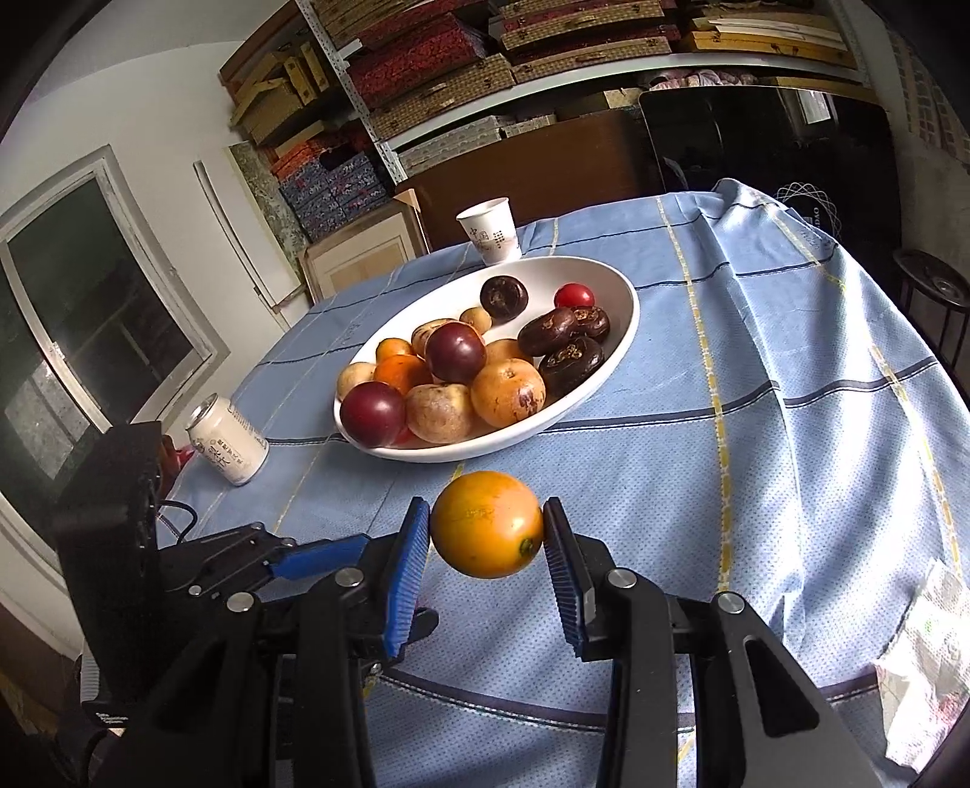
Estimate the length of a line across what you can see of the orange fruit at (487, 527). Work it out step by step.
Actual span ≈ 3.5 cm
Edge pixels: (485, 470), (489, 580)
Span in the image = √((489 - 485)² + (580 - 470)²) = 110 px
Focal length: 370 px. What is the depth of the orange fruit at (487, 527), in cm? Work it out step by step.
Depth = focal length × actual span / span in the image = 370 × 3.5 / 110 = 11.8 cm
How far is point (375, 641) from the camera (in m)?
0.063
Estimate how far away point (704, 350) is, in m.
0.223
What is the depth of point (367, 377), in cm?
28.8
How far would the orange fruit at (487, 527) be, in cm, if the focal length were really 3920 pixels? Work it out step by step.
Depth = focal length × actual span / span in the image = 3920 × 3.5 / 110 = 124.7 cm
